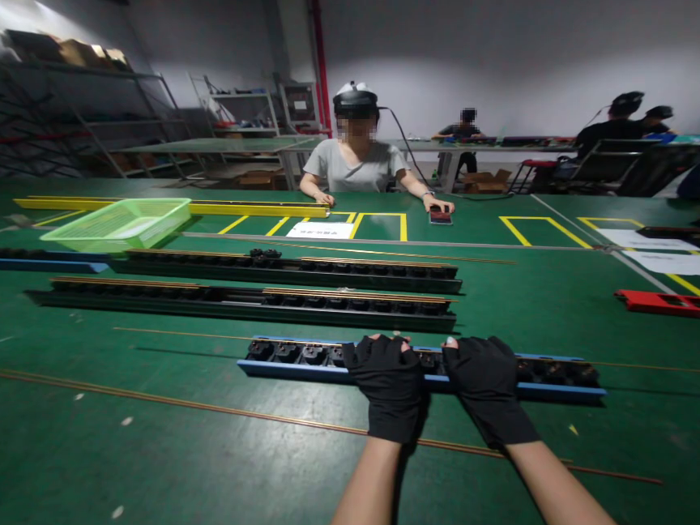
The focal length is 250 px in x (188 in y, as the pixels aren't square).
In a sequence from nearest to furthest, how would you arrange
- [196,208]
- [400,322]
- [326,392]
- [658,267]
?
[326,392] < [400,322] < [658,267] < [196,208]

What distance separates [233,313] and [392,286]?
0.340m

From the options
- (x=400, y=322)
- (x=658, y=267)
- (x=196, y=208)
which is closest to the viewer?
(x=400, y=322)

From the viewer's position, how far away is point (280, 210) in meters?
1.011

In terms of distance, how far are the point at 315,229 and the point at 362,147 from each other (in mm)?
613

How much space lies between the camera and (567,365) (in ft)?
1.136

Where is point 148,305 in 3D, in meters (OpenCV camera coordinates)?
(-0.423, 0.119, 0.566)

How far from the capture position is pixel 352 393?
1.258 feet

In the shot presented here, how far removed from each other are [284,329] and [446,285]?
0.357 meters

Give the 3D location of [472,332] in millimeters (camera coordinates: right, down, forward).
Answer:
(230, 175, 466)

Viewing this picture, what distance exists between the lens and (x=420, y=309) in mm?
461

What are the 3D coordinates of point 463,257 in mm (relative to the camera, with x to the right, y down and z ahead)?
(325, -18, 701)

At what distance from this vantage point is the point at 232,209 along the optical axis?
1.007 m

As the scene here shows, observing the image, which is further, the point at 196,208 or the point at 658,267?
the point at 196,208

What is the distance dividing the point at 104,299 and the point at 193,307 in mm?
233

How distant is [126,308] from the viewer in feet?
1.936

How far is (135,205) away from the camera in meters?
1.020

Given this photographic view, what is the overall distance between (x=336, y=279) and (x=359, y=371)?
290 millimetres

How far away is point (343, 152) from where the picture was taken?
120.5 cm

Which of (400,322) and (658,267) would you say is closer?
(400,322)

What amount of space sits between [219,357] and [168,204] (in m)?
0.879

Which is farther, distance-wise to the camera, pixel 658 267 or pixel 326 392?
pixel 658 267

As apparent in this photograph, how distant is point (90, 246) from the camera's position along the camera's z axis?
2.871 ft
